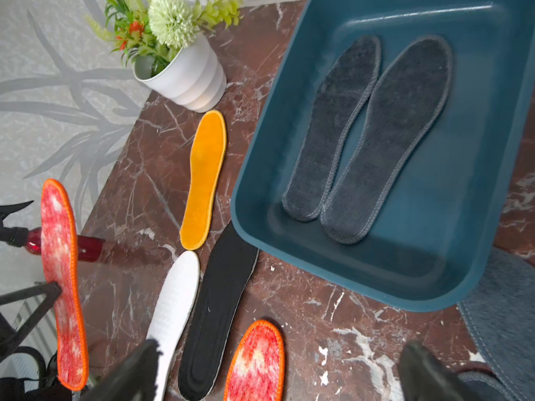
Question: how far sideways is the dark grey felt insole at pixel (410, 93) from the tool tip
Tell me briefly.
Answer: Best guess: 154 millimeters to the right.

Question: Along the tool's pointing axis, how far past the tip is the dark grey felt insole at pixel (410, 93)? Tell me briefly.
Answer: 269 millimeters ahead.

